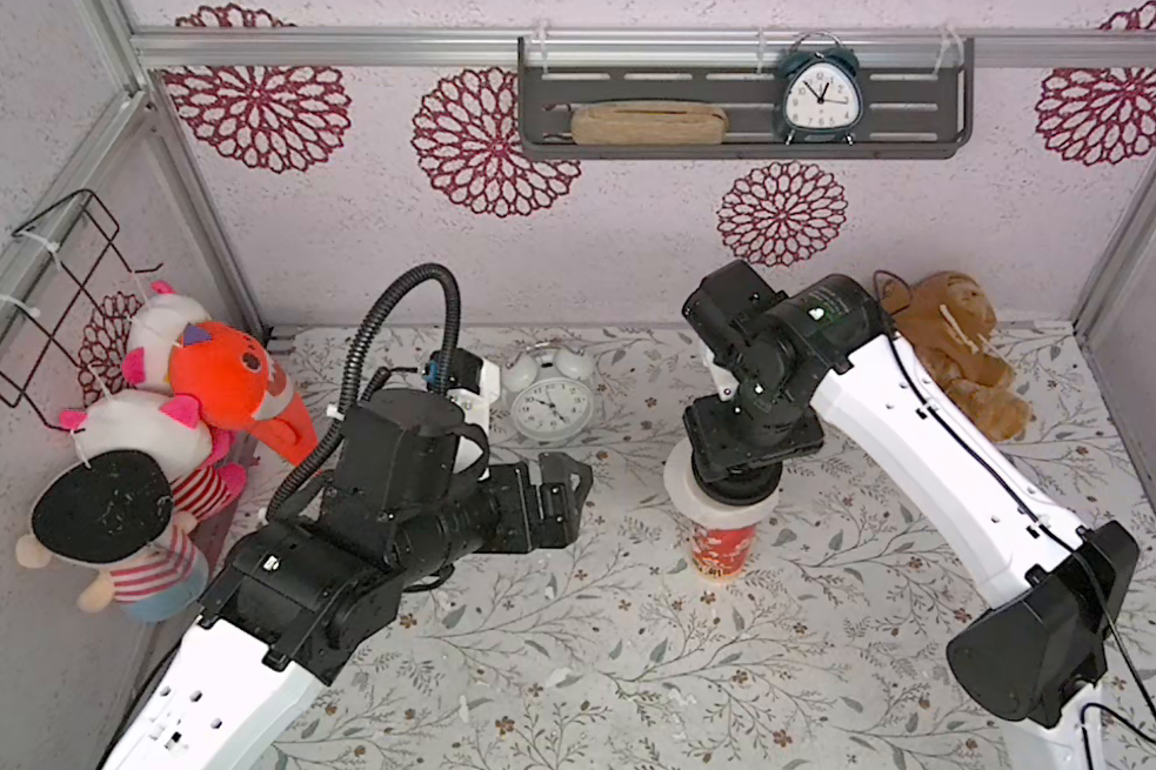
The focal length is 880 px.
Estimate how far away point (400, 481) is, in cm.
50.5
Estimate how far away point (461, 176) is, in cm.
109.9
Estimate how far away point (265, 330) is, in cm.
126.2
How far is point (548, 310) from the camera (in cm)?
125.3
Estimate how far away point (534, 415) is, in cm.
107.1
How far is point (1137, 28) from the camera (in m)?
0.953
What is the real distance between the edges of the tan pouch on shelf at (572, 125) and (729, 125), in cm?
16.3
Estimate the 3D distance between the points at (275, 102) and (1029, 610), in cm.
94.7
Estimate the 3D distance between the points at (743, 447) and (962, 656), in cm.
24.3
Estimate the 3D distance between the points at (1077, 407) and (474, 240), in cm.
83.0
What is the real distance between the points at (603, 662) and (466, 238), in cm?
58.3
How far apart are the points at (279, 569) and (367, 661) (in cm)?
50.1
